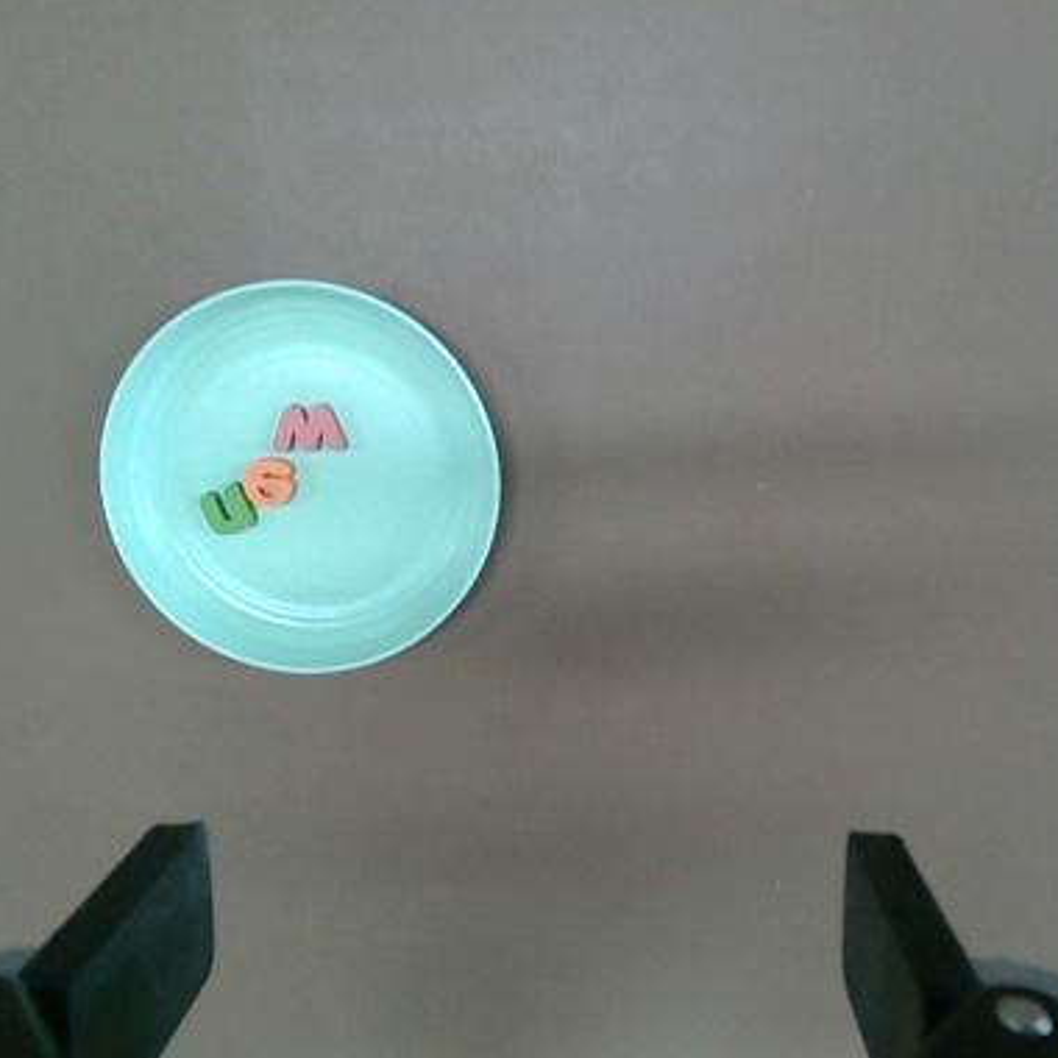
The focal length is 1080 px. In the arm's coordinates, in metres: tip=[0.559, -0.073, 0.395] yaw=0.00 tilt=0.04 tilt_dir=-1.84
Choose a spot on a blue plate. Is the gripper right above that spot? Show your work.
Blue plate: at (302, 471)
Going straight down, the gripper lands at: (587, 461)
Gap right in the picture ≈ -0.146 m
Gap up in the picture ≈ -0.003 m
Picture right, in the arm's axes = (cos(yaw), sin(yaw)) = (cos(0.00), sin(0.00)) = (1.000, 0.000)
Picture up, in the arm's axes = (-sin(yaw), cos(yaw)) = (0.000, 1.000)
Move = gap right * picture right + gap up * picture up = -0.146 * (1.000, 0.000) + (-0.003) * (0.000, 1.000) = (-0.146, -0.003) m
New position = tip + move = (0.559, -0.073) + (-0.146, -0.003) = (0.413, -0.076) m
Length of the move = sqrt((-0.146)^2 + (-0.003)^2) = 0.146 m
Lined up (within 0.02 m)? 0.146 >= 0.02, so no
